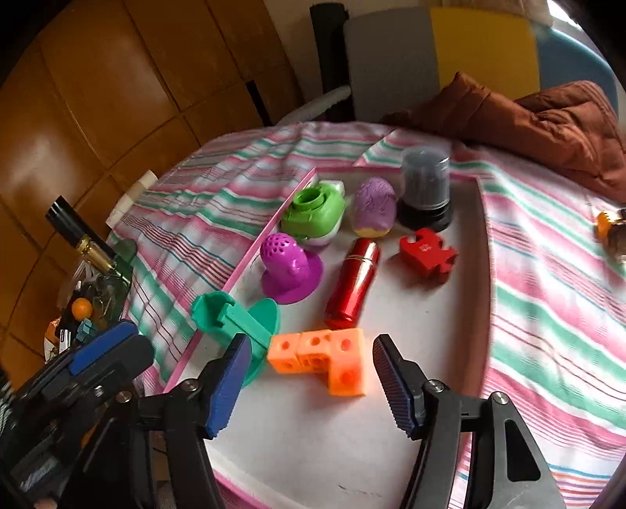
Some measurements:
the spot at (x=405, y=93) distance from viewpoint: 66.6 cm.
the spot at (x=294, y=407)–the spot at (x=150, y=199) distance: 70.8 cm.
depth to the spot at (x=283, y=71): 101.5 cm.
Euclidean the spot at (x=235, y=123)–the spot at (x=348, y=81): 56.0 cm.
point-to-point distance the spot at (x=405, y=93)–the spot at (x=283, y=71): 78.2 cm.
